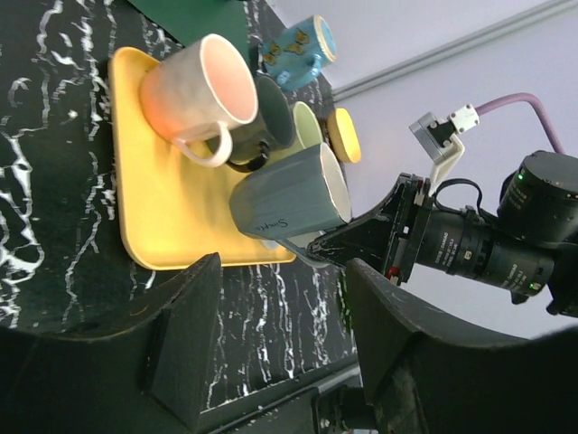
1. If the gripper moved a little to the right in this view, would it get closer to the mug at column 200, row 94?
no
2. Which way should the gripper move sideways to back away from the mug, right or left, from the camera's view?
right
